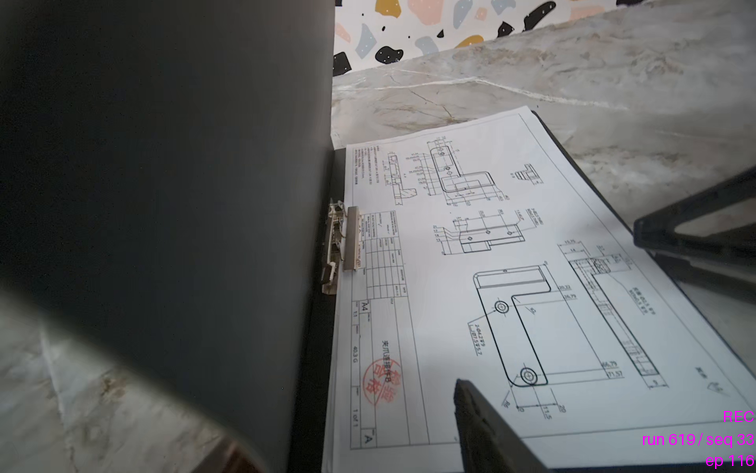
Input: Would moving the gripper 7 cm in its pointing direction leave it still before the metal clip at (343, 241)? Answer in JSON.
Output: {"estimate": true}
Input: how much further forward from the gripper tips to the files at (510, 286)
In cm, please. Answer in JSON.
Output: {"estimate_cm": 9.3}
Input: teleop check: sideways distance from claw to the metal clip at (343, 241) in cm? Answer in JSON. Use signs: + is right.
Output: {"right_cm": -2.4}
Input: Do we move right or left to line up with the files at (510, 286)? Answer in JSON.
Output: {"estimate": "right"}
